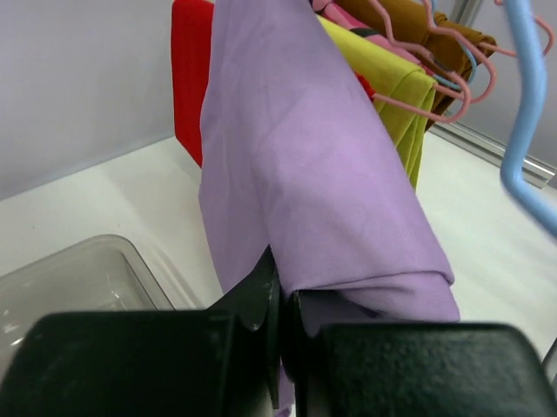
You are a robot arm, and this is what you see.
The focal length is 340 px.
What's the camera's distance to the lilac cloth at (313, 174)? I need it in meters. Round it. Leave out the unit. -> 0.11
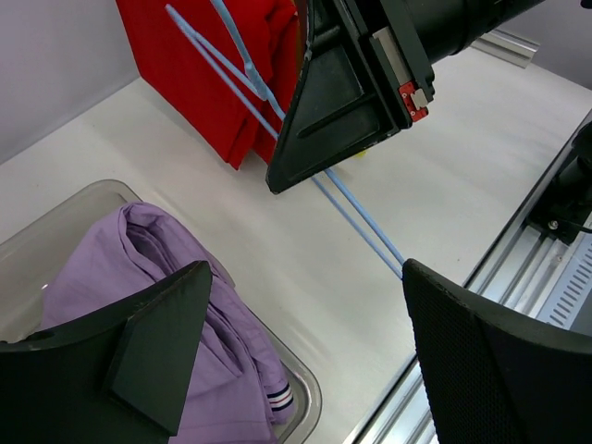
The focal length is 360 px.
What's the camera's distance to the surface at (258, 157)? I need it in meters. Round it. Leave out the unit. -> 0.62
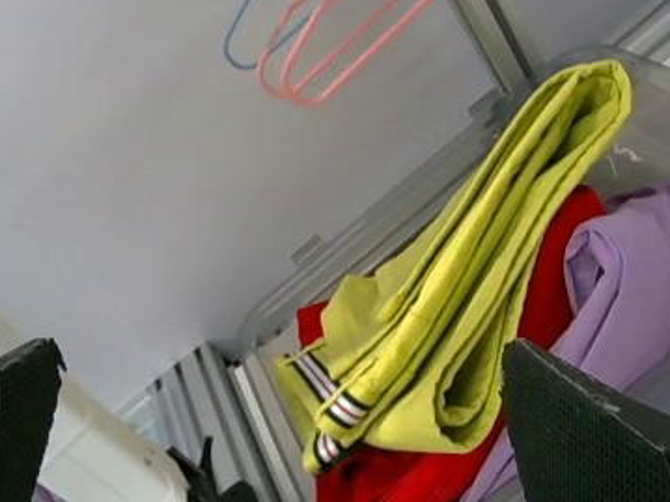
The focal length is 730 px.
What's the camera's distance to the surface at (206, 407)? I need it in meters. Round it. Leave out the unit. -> 0.76
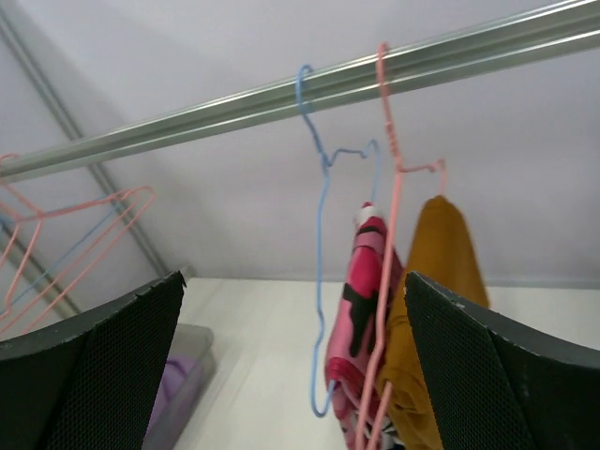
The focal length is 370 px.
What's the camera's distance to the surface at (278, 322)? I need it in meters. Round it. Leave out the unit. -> 0.82
